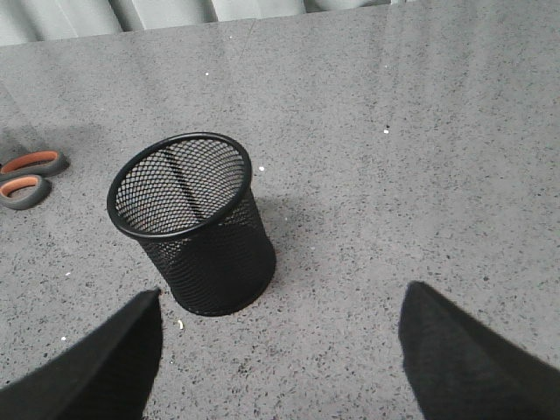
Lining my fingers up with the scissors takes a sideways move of 26.1 centimeters left.
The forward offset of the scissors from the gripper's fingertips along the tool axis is 33.0 centimeters.
